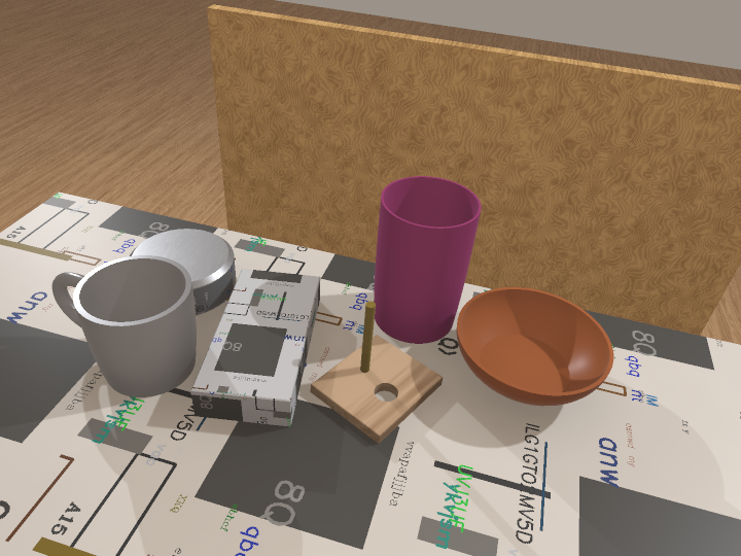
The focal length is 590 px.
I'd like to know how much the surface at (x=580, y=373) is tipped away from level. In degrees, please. 43 degrees
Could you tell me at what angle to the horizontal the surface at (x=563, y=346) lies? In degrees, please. 41 degrees
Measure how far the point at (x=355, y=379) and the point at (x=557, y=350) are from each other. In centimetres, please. 16.3 cm
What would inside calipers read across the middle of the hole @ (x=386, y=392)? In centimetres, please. 1.7 cm
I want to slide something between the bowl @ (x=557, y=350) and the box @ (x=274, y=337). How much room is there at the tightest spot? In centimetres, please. 11.0 cm
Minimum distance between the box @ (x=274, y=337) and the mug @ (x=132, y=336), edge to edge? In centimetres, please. 1.1 cm
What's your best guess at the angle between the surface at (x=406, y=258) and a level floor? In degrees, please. 90 degrees
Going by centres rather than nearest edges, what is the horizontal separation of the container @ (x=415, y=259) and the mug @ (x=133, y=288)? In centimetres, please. 21.1 cm
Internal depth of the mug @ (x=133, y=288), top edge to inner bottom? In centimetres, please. 6.7 cm
